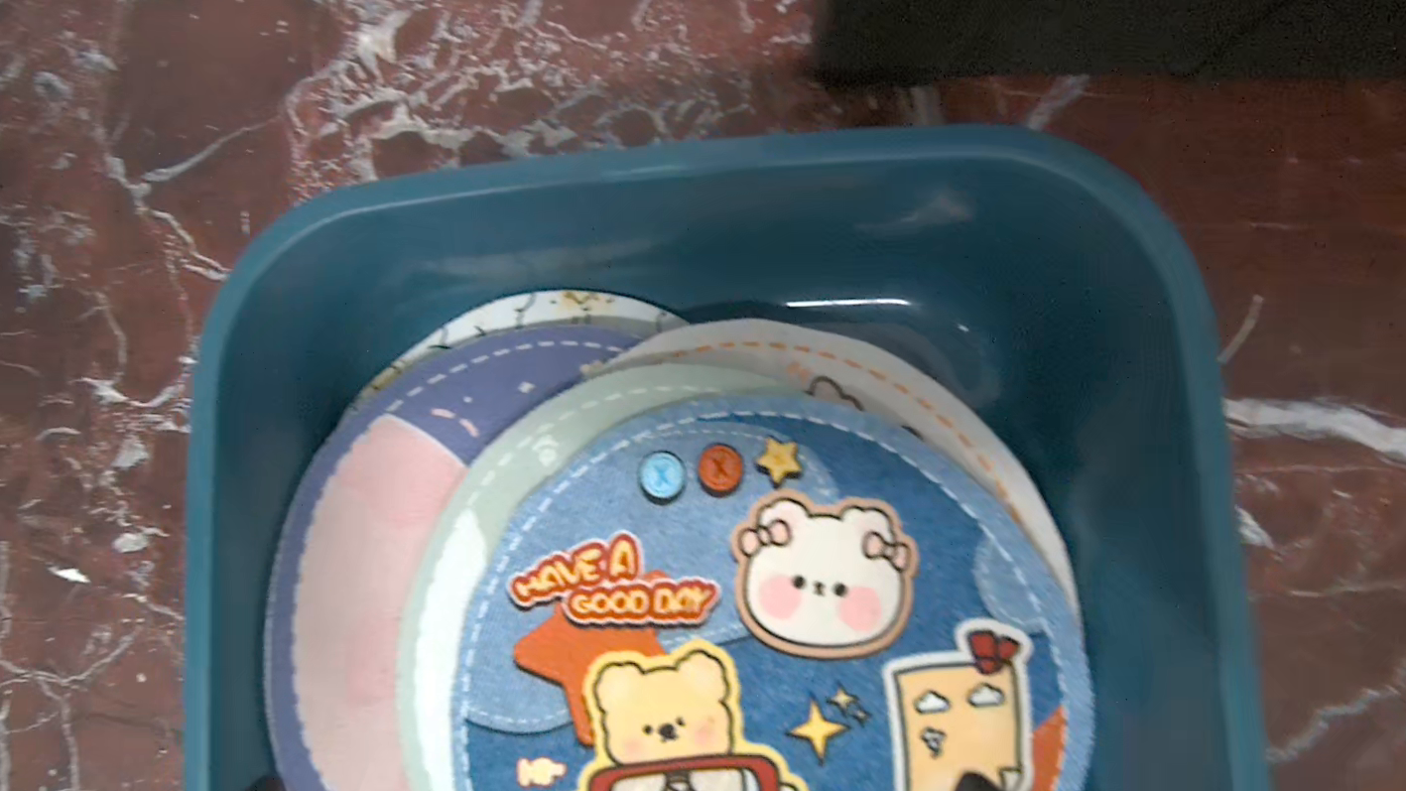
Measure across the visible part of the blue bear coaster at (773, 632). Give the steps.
Real size ≈ 18.4 cm
Edge pixels: (452, 714), (1092, 714)
Apparent size = 1092 - 452 = 640 px
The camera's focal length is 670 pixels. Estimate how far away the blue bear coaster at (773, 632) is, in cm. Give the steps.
Depth = focal length · real size / apparent size = 670 · 18.4 / 640 = 19.3 cm
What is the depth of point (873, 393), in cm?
21.0
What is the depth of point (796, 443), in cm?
19.9
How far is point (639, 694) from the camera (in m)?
0.197
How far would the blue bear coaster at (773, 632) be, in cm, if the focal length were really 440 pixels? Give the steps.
Depth = focal length · real size / apparent size = 440 · 18.4 / 640 = 12.6 cm
